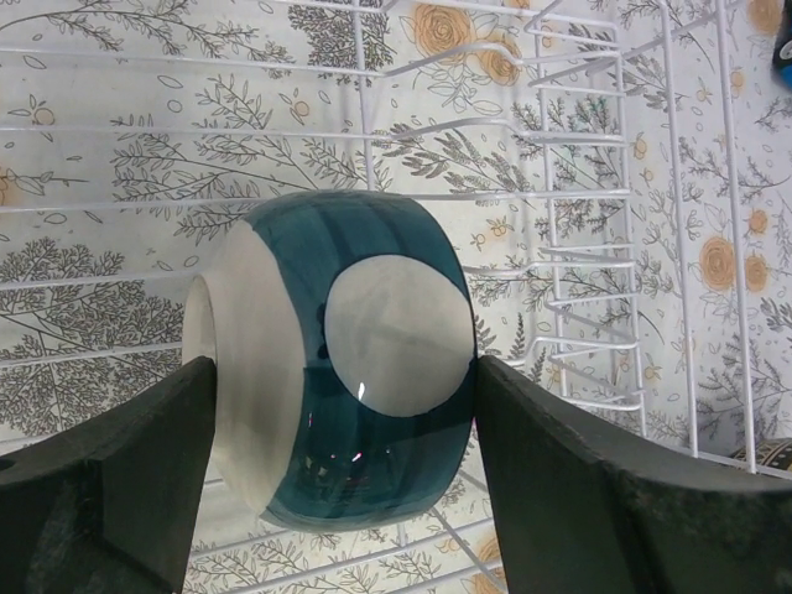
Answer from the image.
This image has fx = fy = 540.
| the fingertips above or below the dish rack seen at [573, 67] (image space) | below |
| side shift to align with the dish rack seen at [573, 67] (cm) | right 13.8 |
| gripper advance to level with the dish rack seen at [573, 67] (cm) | 23.6 |
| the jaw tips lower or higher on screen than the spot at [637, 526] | higher |
